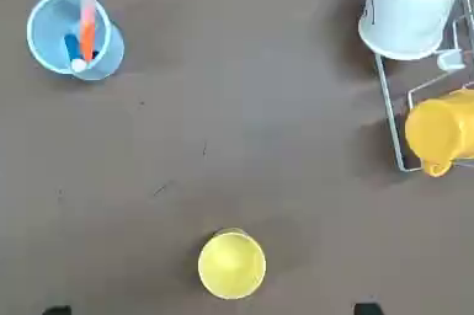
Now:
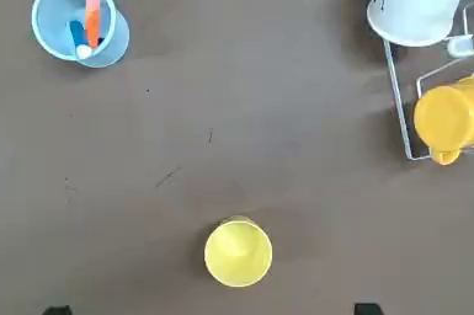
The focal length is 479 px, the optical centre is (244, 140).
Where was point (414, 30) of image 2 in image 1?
[404, 44]
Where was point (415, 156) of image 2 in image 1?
[407, 168]
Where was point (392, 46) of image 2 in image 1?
[383, 59]
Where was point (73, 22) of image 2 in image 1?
[68, 36]
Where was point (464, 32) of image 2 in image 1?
[454, 46]
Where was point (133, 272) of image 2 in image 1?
[127, 284]
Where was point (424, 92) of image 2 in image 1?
[415, 105]
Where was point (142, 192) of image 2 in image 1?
[136, 204]
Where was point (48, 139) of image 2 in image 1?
[43, 152]
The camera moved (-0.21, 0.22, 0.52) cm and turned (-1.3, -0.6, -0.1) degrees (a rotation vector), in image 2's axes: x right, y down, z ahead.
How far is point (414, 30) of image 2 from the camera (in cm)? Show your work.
In image 1: (404, 44)
Lens distortion: small
Corrected for the turn = (404, 44) rotated by (1.3, 0.6, 0.1) degrees = (411, 33)
Shift in x = 411 - 414 = -3 px, too small to triangulate
Depth by eye ≈ 49.5 cm
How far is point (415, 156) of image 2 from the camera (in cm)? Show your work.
In image 1: (407, 168)
Lens distortion: small
Corrected for the turn = (407, 168) rotated by (1.3, 0.6, 0.1) degrees = (412, 157)
Shift in x = 412 - 415 = -3 px, too small to triangulate
Depth by eye ≈ 61.2 cm
